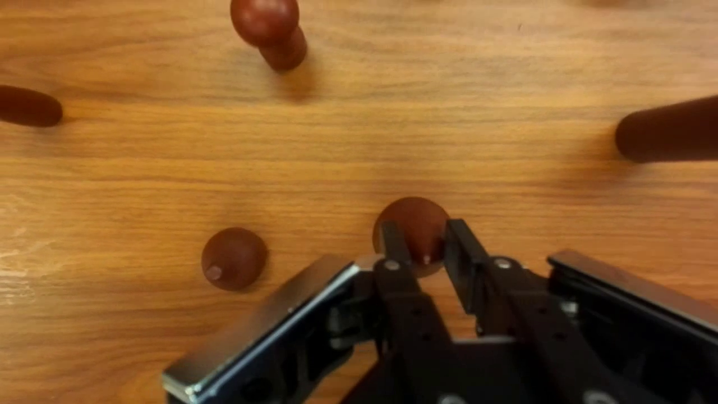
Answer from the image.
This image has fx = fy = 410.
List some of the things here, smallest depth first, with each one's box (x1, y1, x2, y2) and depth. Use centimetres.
- brown wooden knob: [231, 0, 307, 71]; 16.9 cm
- brown wooden cylinder: [615, 95, 718, 163]; 17.2 cm
- brown wooden knob: [0, 85, 63, 127]; 20.1 cm
- brown wooden knob: [201, 227, 268, 291]; 20.6 cm

